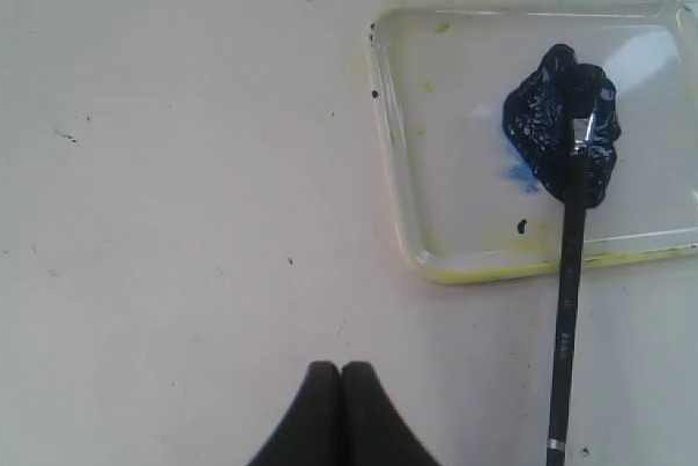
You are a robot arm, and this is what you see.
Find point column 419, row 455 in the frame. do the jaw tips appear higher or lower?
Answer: higher
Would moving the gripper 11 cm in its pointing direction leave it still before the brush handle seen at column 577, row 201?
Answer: yes
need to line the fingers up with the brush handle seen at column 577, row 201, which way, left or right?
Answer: right
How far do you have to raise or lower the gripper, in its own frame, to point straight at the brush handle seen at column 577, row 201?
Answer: down: 2.6 cm
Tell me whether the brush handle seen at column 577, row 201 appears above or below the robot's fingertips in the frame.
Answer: above
